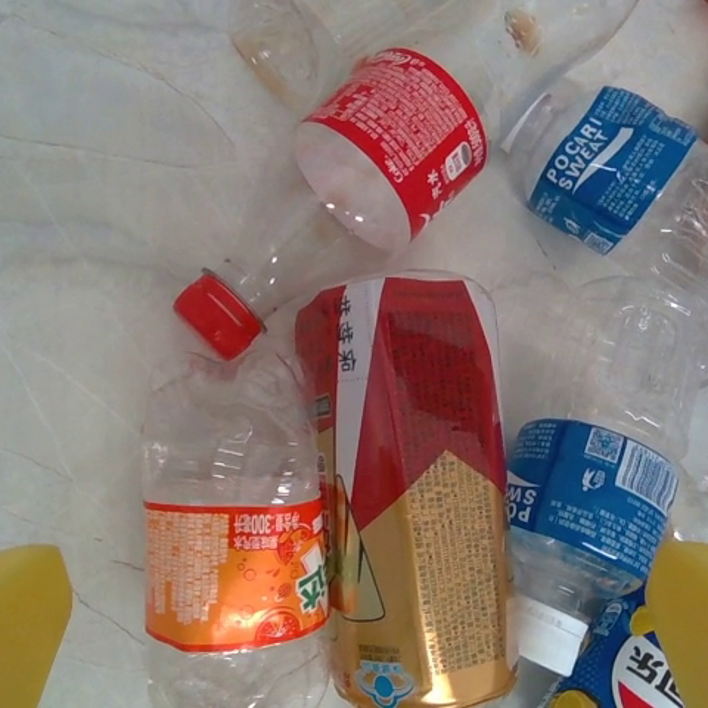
Prompt: Would the gripper be moving toward the red cap located at 208,306 if it shifted to the right? Answer yes or no.
Response: no

Prompt: In the picture, does the orange-and-red label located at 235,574 sit to the left or to the right of the jaws of the gripper?
Response: left

Prompt: If the red cap located at 208,306 is your reference, is the orange-and-red label up or down in this image?
Response: down

